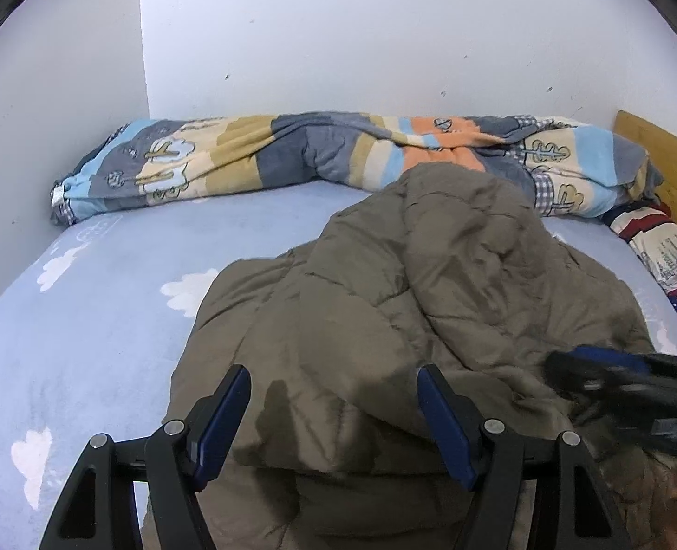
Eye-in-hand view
The estimated depth of the surface at 105,242 from the camera is 16 inches.
From where the picture was taken, the large olive-brown quilted jacket at 406,285 is about 7 inches away.
Between the surface at 126,355 and the rolled patchwork blanket at 290,155, the greater distance from the camera belongs to the rolled patchwork blanket at 290,155.
